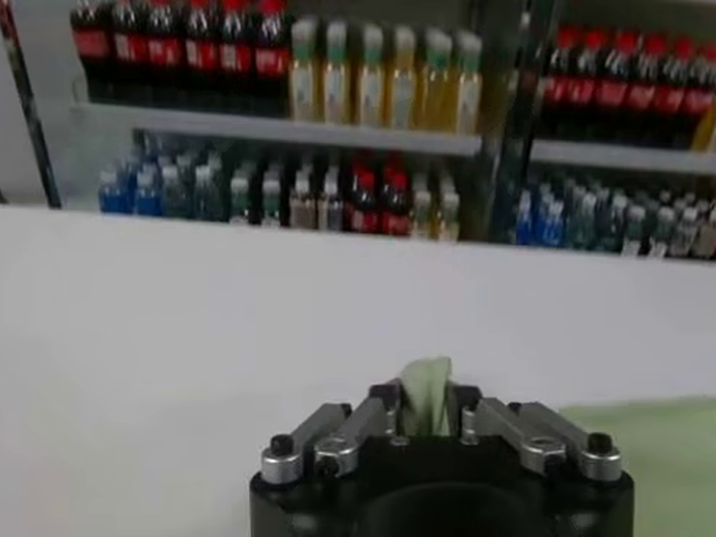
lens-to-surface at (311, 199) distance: 115.1 cm
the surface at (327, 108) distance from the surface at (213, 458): 94.5 cm
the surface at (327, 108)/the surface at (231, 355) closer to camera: the surface at (231, 355)
